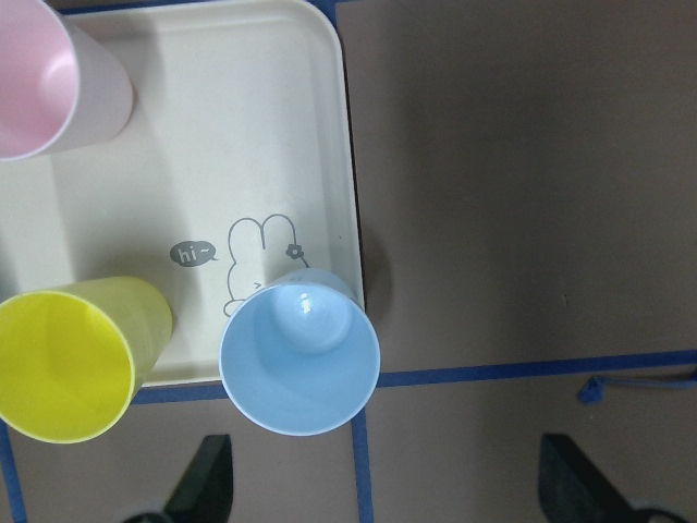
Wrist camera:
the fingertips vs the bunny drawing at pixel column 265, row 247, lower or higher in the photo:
Lower.
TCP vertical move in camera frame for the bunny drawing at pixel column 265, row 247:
Up.
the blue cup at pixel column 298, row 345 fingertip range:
17.0 centimetres.
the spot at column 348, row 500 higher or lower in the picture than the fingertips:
Lower.
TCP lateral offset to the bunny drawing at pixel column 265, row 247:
Left 6.7 centimetres.
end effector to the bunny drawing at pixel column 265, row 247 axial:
16.2 centimetres.
